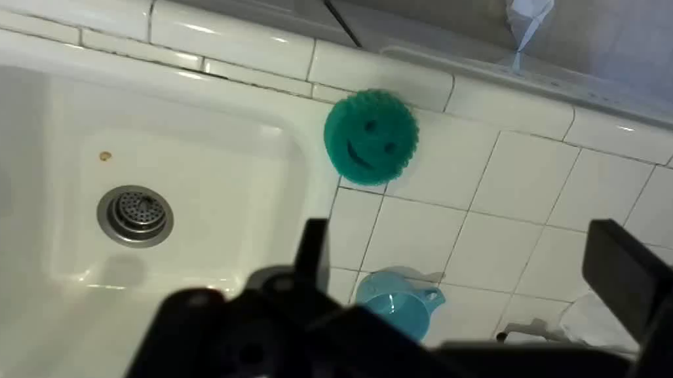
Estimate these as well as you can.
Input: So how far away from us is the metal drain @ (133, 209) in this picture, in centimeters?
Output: Approximately 75.1cm.
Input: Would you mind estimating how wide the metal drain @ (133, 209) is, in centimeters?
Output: Approximately 11.1cm.
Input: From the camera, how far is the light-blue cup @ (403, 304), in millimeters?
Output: Approximately 591mm.
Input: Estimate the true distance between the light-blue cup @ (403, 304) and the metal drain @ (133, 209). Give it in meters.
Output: Approximately 0.454m.
